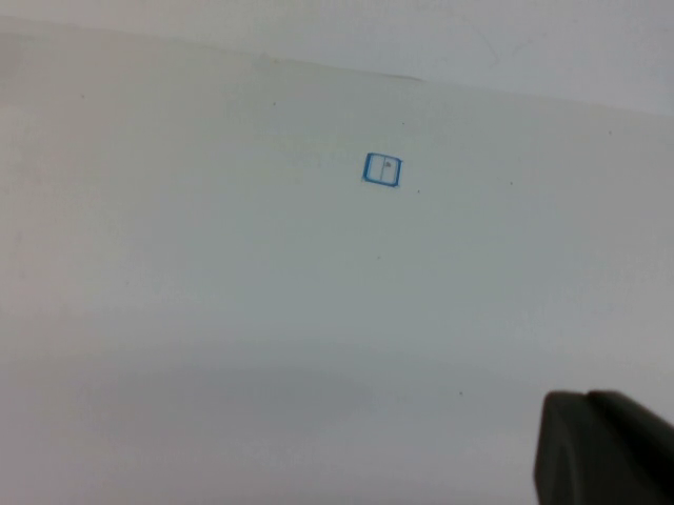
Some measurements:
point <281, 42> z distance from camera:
56.2 centimeters
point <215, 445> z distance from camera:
28.0 centimeters
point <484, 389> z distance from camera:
33.0 centimeters
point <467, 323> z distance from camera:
36.0 centimeters
